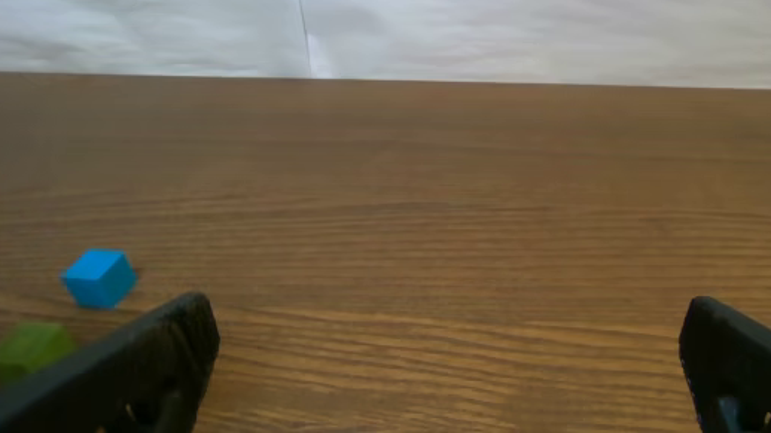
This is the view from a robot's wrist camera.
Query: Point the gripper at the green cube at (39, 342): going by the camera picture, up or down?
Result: down
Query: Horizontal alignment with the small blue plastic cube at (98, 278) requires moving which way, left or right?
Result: left
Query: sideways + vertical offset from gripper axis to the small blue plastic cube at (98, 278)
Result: 226mm left, then 135mm down
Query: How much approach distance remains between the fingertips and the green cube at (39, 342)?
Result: around 111mm
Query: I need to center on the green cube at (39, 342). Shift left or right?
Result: left
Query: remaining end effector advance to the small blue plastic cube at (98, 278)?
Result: around 163mm
